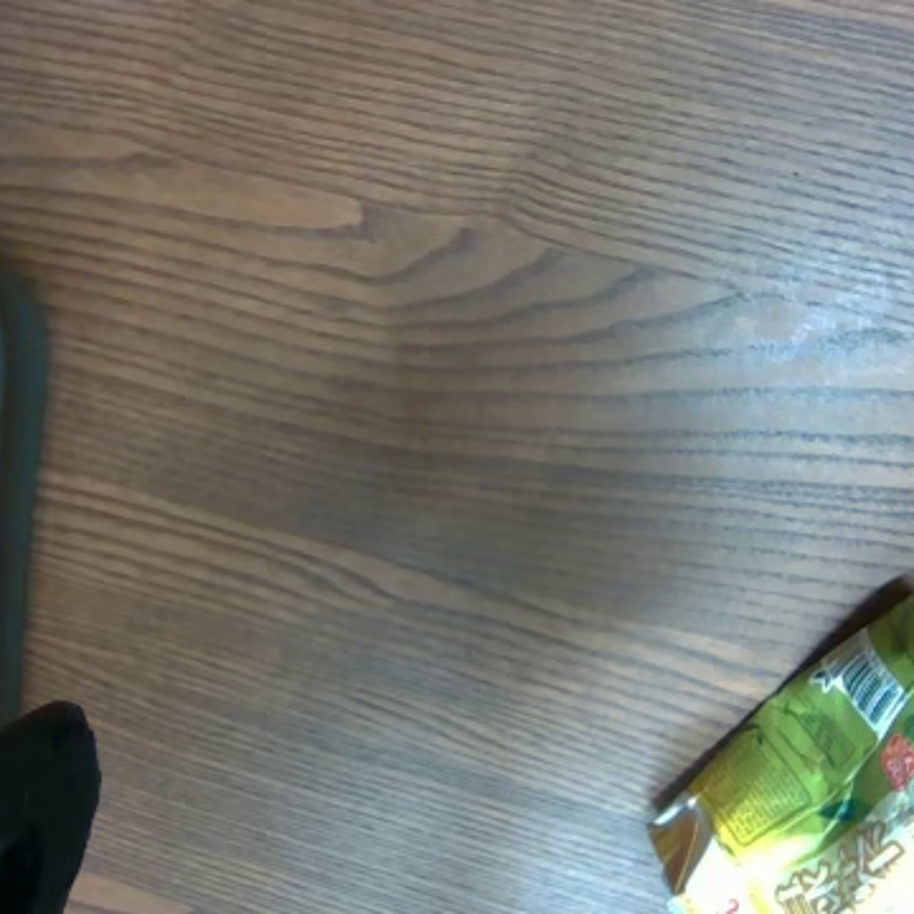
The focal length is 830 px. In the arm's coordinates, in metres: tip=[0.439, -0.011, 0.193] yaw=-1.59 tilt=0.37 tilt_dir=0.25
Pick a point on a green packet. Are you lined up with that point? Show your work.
Green packet: pixel (806, 828)
Spot straight below the gripper: (567, 496)
Offset right in the picture ≈ 0.078 m
Offset up in the picture ≈ -0.098 m
Picture right, in the arm's axes = (cos(yaw), sin(yaw)) = (cos(-1.59), sin(-1.59)) = (-0.019, -1.000)
Picture up, in the arm's axes = (-sin(yaw), cos(yaw)) = (1.000, -0.019)
Move = offset right × picture right + offset up × picture up = 0.078 × (-0.019, -1.000) + (-0.098) × (1.000, -0.019) = (-0.099, -0.076) m
New position = tip + move = (0.439, -0.011) + (-0.099, -0.076) = (0.340, -0.087) m
Distance to move = √((-0.099)² + (-0.076)²) = 0.125 m
Lined up (within 0.02 m)? 0.125 ≥ 0.02, so no
